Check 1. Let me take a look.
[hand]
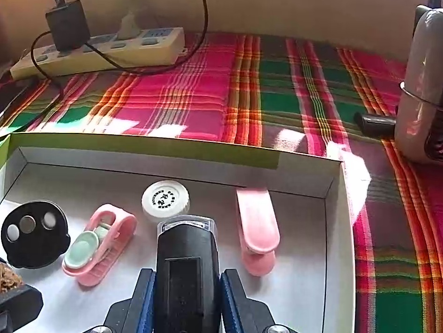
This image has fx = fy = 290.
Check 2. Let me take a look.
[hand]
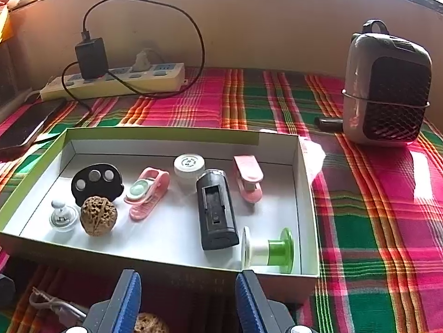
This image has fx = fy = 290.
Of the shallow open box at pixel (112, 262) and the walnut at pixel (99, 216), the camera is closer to the shallow open box.
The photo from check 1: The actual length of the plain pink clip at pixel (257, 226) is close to 46 mm.
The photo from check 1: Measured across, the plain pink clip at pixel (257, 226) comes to 20 mm.
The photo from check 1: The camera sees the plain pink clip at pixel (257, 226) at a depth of 137 mm.
